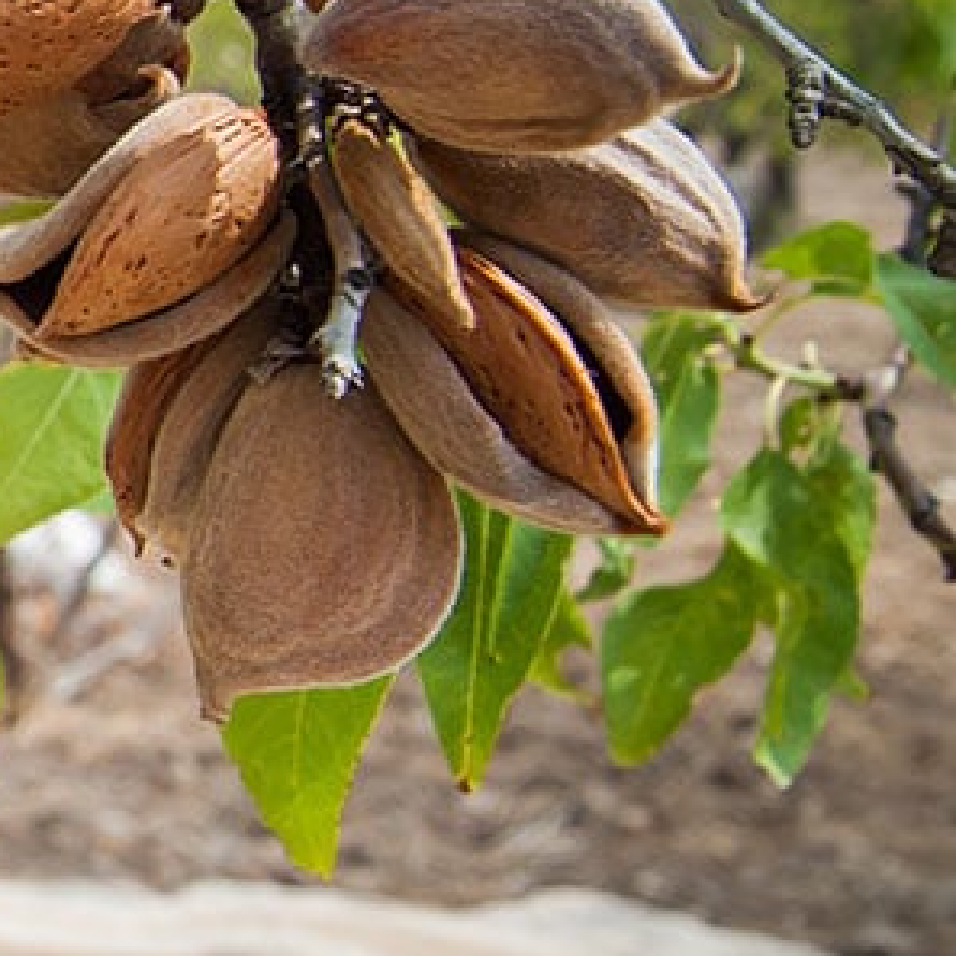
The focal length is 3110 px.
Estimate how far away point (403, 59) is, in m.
0.29
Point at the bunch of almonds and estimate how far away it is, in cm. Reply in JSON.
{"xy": [246, 265], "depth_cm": 29.9}
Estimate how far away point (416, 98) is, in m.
0.29
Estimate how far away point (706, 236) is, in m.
0.30
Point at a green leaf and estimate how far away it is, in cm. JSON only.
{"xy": [806, 581], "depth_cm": 46.1}
